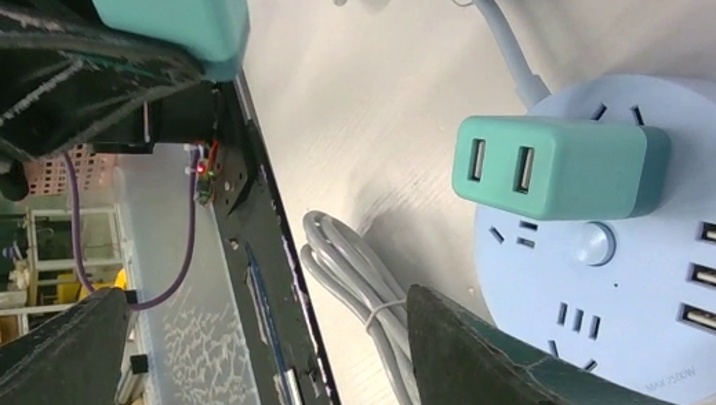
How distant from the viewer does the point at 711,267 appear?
0.179m

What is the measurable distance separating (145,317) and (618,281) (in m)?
0.776

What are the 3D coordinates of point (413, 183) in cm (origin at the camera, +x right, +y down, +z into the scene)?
(2.8, -1.0, 32.9)

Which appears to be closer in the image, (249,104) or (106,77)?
(106,77)

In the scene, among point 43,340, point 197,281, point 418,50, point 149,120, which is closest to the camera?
point 43,340

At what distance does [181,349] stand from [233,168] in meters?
0.288

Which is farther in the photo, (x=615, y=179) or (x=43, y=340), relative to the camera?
(x=615, y=179)

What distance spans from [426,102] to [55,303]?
4.889 m

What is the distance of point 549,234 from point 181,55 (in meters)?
0.139

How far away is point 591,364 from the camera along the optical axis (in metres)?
0.208

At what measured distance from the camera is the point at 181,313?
27.14 inches

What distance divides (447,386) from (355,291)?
0.195 meters

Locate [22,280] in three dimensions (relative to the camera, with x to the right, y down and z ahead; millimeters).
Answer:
(-2756, 637, 4541)

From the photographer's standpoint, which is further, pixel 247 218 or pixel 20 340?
pixel 247 218

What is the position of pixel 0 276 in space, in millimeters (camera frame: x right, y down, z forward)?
(-2929, 601, 4501)

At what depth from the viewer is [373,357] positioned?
36.3 cm

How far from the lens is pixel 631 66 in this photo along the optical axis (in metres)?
0.227

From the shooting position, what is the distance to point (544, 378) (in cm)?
9.1

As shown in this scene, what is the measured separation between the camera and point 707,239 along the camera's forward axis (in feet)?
0.587

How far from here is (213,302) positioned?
1.941 feet

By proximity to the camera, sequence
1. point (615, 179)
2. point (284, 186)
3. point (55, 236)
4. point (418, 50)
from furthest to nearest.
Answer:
point (55, 236), point (284, 186), point (418, 50), point (615, 179)

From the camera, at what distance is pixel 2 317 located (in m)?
3.622

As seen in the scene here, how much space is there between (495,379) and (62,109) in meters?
0.171
